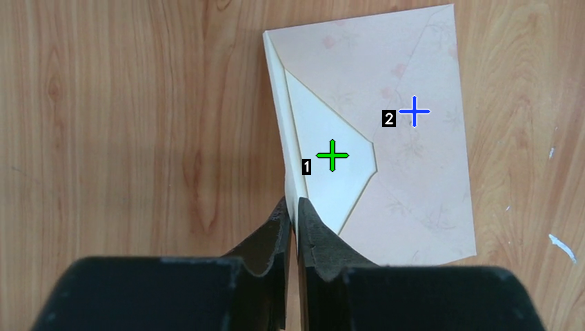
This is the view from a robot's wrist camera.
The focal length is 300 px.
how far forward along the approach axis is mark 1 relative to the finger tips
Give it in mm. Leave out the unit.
37
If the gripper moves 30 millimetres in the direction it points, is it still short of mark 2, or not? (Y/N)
Y
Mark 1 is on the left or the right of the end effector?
right
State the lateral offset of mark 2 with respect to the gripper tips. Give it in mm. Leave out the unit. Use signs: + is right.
72
